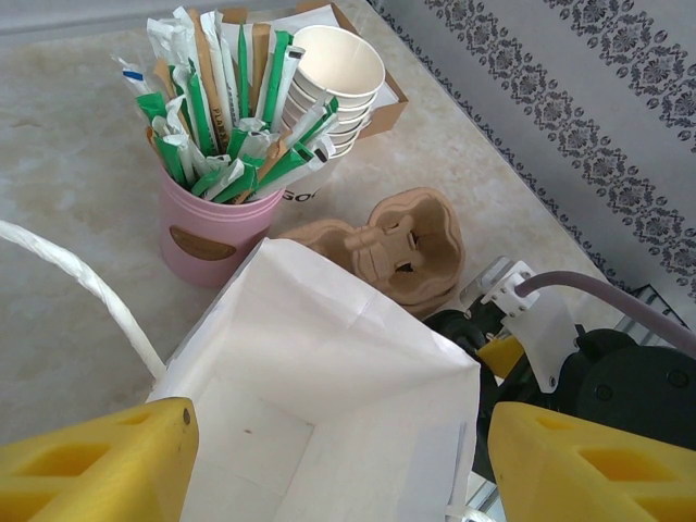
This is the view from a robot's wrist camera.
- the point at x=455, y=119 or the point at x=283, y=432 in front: The point at x=283, y=432.
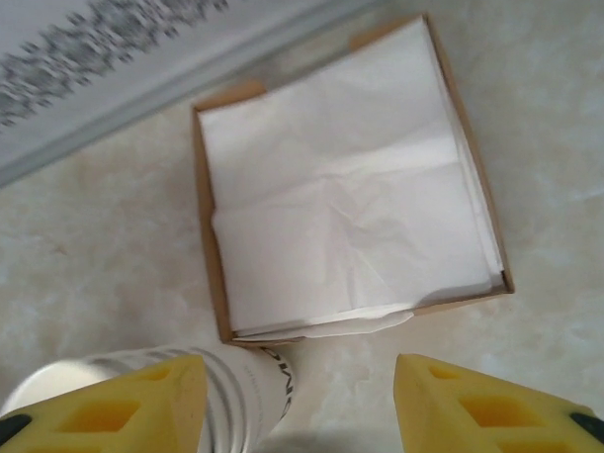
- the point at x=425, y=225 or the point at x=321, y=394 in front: The point at x=425, y=225.
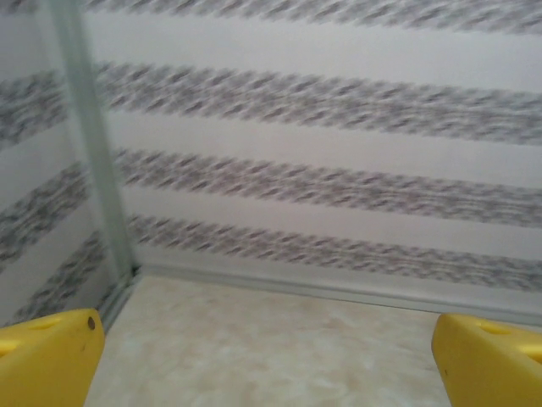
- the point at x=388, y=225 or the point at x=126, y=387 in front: The point at x=126, y=387.
